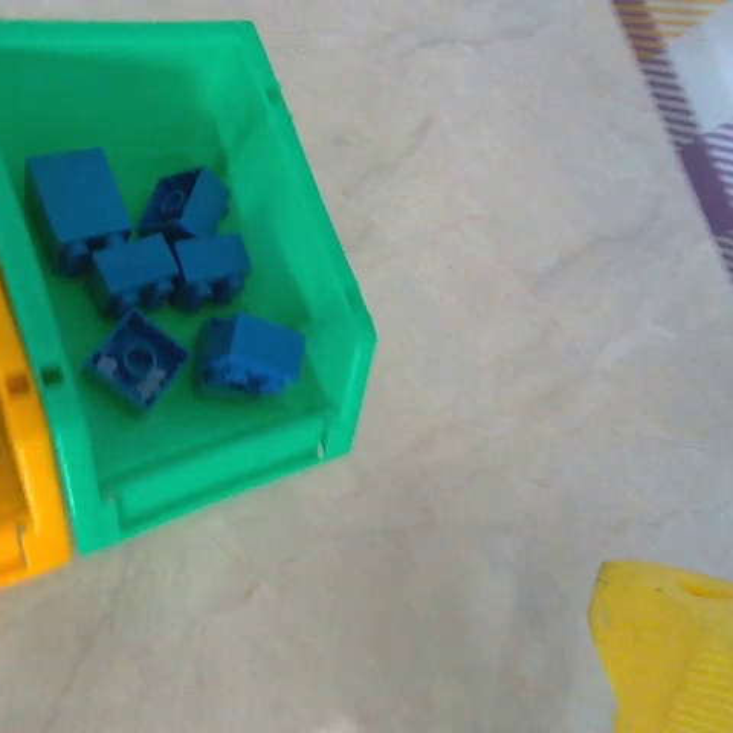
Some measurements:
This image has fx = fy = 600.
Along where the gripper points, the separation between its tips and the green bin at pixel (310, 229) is 6 in.
